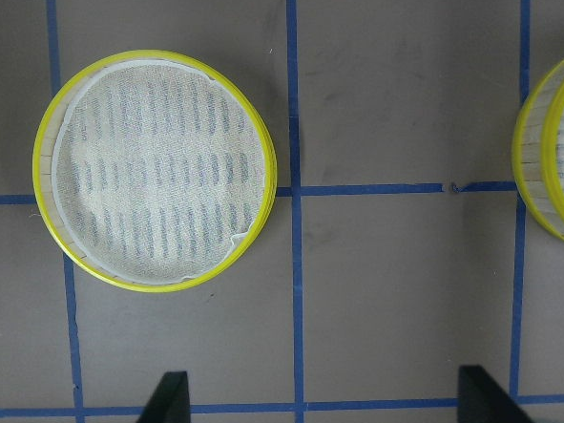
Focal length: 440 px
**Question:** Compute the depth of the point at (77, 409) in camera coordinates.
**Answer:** 493 mm.

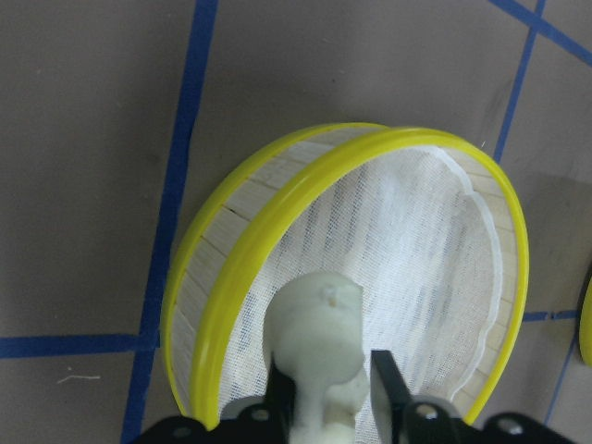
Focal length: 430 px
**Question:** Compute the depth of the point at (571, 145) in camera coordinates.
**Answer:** 383 mm.

